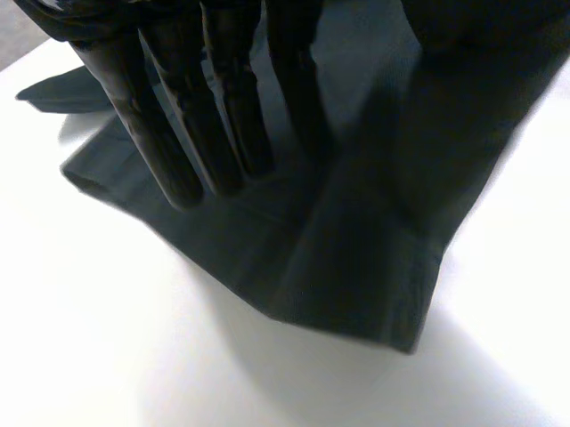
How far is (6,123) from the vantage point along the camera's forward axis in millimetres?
401

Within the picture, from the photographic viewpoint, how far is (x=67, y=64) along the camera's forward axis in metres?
0.475

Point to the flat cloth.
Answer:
(356, 267)
